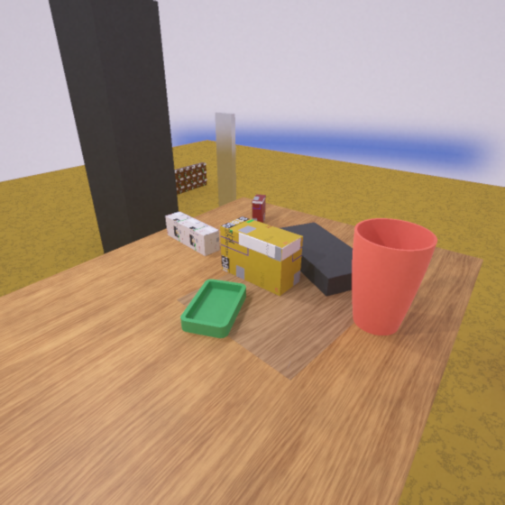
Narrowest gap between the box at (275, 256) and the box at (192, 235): 5.7 cm
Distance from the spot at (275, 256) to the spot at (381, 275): 16.5 cm
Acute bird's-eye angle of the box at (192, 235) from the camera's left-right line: 46 degrees
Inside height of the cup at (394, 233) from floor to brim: 13.7 cm
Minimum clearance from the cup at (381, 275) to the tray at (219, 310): 16.1 cm
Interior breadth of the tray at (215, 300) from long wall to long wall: 5.6 cm
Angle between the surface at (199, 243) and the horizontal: 90 degrees
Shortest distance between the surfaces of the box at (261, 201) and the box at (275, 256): 16.0 cm
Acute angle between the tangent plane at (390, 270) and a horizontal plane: 85 degrees
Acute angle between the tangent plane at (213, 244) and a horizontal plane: 90 degrees
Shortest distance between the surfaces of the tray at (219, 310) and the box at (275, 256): 3.2 cm
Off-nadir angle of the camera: 62 degrees
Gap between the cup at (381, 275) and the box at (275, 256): 9.7 cm
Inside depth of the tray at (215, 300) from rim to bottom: 1.3 cm
